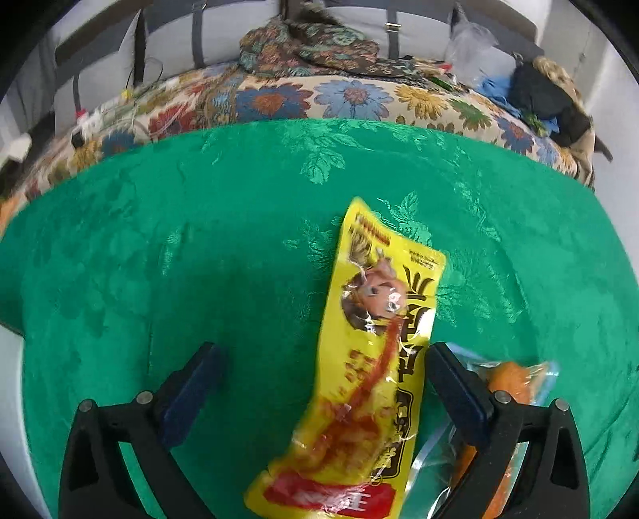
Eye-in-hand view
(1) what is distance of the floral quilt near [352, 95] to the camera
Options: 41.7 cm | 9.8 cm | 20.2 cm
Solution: 41.7 cm
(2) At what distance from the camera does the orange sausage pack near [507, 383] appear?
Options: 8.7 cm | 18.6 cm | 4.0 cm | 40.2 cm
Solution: 8.7 cm
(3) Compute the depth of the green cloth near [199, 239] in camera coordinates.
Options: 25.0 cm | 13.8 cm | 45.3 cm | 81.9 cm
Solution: 13.8 cm
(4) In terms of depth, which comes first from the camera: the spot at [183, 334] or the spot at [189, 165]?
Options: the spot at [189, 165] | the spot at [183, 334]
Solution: the spot at [183, 334]
